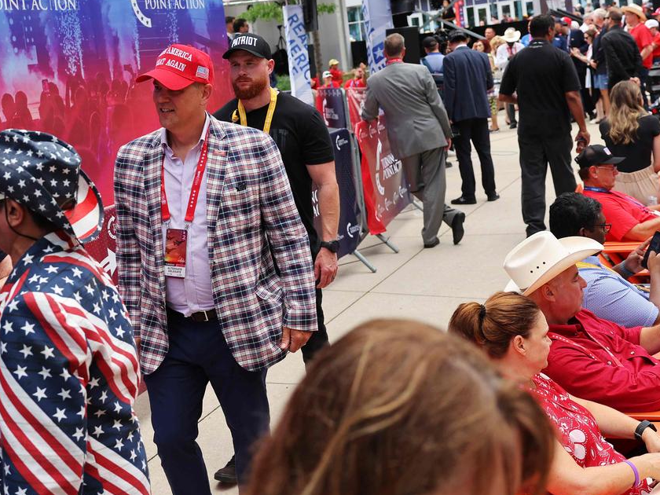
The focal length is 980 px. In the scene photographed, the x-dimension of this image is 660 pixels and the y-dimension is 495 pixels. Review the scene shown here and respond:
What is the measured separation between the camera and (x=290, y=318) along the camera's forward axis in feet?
12.5

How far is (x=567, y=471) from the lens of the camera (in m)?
3.18

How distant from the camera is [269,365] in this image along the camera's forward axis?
3799mm

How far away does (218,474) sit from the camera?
4.70 metres

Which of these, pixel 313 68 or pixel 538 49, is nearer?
pixel 538 49

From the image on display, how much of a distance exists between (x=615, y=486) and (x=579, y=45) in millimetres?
18690

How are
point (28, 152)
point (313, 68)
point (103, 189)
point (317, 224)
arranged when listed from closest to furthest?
point (28, 152) → point (103, 189) → point (317, 224) → point (313, 68)

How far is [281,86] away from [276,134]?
29268 mm

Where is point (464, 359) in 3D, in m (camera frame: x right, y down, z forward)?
(0.14, 0.11, 1.01)

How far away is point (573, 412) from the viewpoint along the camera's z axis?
356 cm

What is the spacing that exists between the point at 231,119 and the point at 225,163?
103 centimetres

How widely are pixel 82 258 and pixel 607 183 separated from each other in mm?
5205

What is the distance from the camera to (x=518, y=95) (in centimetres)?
937

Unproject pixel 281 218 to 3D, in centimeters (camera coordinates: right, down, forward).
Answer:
(-19, -11, 380)

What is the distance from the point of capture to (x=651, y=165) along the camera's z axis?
8.19 meters

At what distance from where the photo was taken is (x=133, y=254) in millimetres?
3827

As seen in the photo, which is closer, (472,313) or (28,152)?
(28,152)

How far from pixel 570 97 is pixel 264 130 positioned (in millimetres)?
5125

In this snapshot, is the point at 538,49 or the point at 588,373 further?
the point at 538,49

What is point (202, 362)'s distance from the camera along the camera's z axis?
3.76 meters

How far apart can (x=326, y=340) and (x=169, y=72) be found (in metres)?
1.88

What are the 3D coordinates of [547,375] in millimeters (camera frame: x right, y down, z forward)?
(876, 519, 3999)

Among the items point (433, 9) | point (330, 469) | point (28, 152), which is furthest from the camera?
point (433, 9)
